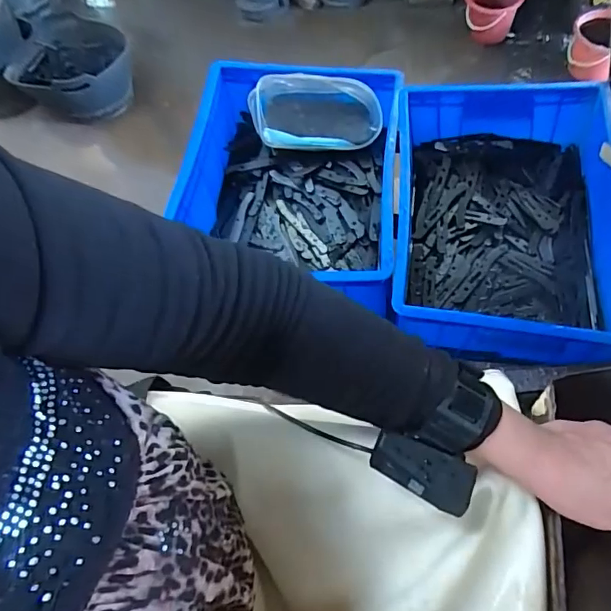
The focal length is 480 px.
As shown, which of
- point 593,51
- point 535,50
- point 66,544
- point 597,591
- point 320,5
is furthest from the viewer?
point 320,5

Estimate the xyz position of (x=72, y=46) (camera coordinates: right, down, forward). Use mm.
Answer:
(-810, -932, 1885)

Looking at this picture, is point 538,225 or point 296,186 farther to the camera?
point 296,186

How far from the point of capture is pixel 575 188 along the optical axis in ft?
2.235

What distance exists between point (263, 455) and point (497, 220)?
504 mm

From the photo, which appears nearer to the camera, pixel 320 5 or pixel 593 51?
pixel 593 51

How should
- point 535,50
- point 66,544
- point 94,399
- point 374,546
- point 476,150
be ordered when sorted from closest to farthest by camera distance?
point 66,544, point 94,399, point 374,546, point 476,150, point 535,50

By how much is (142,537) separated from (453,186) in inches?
25.30

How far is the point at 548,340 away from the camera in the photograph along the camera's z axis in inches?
20.14

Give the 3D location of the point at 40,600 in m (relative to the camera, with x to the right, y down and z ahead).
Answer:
(-0.098, 0.113, 0.202)

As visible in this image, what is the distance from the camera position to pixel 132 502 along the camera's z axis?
0.231 m

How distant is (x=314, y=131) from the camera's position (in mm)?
756

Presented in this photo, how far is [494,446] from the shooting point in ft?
1.058

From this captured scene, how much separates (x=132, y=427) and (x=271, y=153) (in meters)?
0.623

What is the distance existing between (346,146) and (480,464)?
0.562 meters

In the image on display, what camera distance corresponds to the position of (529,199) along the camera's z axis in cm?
69.3

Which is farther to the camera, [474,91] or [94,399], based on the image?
[474,91]

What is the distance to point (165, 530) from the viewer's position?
0.777 feet

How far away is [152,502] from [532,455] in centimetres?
24.1

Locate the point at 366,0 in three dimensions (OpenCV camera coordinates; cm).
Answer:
(27.6, -128.8, 202.4)

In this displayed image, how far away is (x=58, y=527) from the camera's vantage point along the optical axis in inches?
8.39

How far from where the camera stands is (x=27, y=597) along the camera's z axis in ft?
0.656

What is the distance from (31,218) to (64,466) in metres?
0.107
